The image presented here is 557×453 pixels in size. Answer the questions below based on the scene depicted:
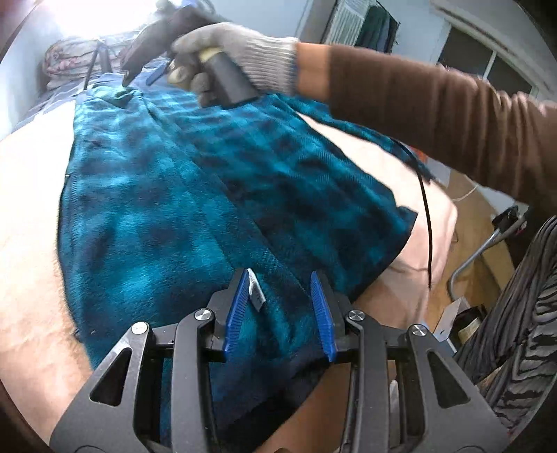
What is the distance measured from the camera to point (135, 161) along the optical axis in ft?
0.524

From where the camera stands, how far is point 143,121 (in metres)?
0.198

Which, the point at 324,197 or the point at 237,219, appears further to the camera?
the point at 324,197

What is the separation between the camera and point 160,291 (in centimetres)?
10.3

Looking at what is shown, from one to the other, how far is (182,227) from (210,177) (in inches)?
2.18

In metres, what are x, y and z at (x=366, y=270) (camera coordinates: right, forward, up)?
(0.081, 0.185, -0.046)

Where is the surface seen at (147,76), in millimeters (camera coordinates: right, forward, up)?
(-337, 377, 372)

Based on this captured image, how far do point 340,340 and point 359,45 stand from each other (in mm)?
2863

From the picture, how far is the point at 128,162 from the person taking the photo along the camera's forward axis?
6.16 inches

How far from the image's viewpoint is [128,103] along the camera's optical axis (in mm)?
222

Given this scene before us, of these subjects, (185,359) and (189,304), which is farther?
(189,304)

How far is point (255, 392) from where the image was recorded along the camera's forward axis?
83 mm

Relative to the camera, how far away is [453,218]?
328 mm

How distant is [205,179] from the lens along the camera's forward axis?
16.9 cm

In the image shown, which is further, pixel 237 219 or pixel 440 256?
pixel 440 256

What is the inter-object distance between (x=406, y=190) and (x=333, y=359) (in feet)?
1.223

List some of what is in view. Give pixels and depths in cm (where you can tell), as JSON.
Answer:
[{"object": "large teal-and-black plaid fleece garment", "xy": [167, 194], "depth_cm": 14.8}, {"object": "wooden floor", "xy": [480, 223]}, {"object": "black cable", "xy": [426, 208]}, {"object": "white label", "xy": [256, 291], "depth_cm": 11.9}, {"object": "tan bed cover", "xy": [27, 216]}, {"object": "patterned pillow", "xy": [70, 62]}]

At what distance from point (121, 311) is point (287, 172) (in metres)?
0.216
